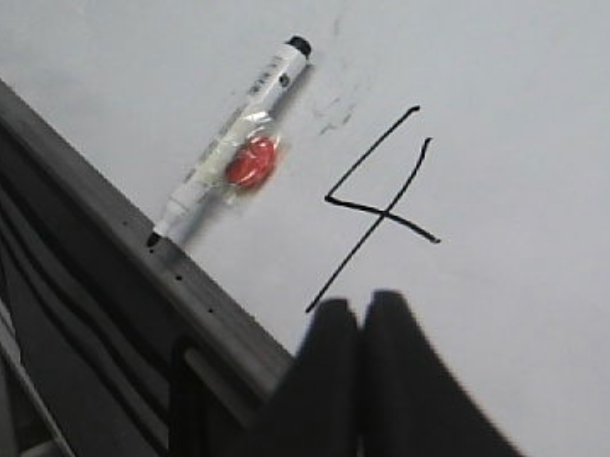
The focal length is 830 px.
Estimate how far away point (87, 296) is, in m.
0.530
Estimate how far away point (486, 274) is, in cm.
32.5
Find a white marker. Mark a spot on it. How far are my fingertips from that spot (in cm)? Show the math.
Where the fingertips would meet: pixel (368, 357), depth: about 11.7 cm
White marker: pixel (286, 65), depth: about 42.0 cm
Ahead = object depth - fingertip depth = 42.0 - 11.7 = 30.3 cm
Right of the fingertips: about -4.0 cm
Down from the fingertips: about -6.6 cm
Straight-line distance = sqrt(ahead^2 + right^2 + down^2) = sqrt(30.3^2 + (-4.0)^2 + (-6.6)^2) = 31.3 cm
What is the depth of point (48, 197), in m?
0.539
